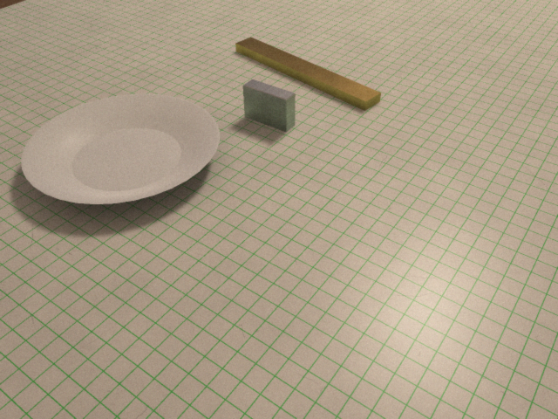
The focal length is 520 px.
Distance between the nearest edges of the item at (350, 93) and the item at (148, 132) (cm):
15.7
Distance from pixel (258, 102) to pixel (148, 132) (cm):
12.8
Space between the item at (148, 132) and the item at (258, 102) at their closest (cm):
4.8
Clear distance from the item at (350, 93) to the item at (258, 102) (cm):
8.3
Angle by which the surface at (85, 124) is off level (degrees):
29
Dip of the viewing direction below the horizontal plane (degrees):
41
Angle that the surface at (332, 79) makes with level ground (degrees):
0
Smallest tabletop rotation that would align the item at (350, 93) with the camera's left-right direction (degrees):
45
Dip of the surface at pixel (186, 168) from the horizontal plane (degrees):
28
